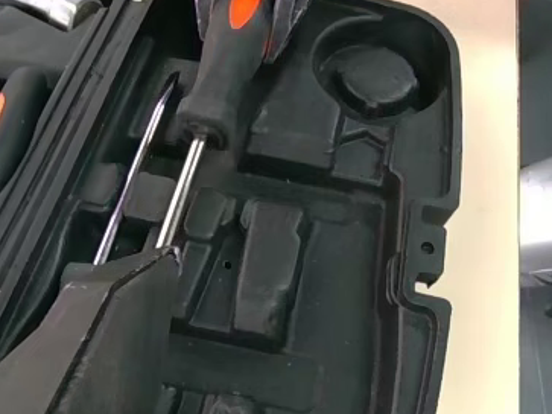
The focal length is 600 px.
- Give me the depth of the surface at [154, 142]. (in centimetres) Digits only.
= 24.4
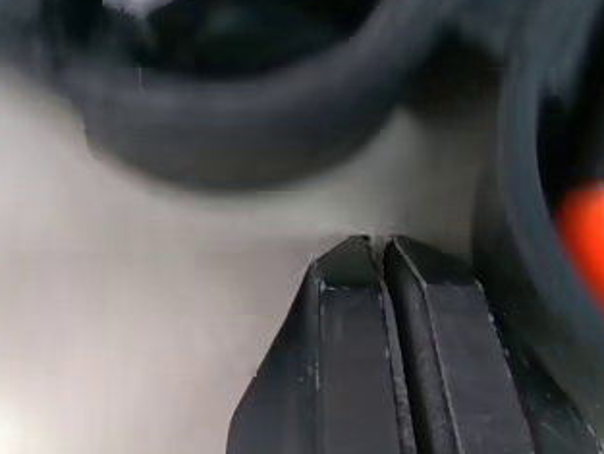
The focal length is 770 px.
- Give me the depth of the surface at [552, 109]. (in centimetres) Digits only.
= 7.8
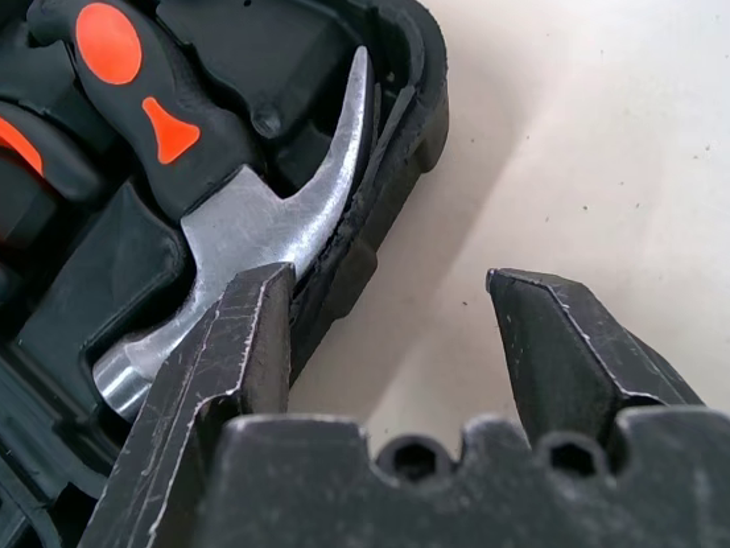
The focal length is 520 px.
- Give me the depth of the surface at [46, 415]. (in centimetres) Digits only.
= 12.4
